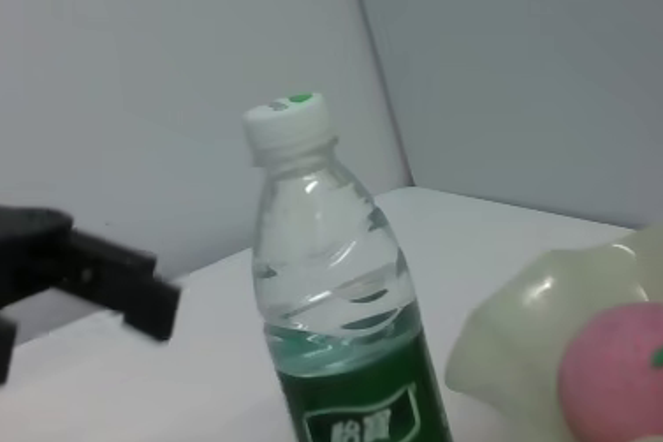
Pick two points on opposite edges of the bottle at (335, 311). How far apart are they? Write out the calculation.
Actual span ≈ 5.8 cm
Edges: (265, 330), (413, 292)
Span in the image = √((413 - 265)² + (330 - 292)²) = 153 px
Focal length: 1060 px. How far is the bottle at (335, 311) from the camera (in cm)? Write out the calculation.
Depth = focal length · actual span / span in the image = 1060 · 5.8 / 153 = 40.2 cm
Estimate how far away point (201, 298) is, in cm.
76.4
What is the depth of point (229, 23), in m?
0.86
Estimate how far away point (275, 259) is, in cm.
39.6
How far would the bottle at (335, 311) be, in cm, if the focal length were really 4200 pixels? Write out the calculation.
Depth = focal length · actual span / span in the image = 4200 · 5.8 / 153 = 159.2 cm
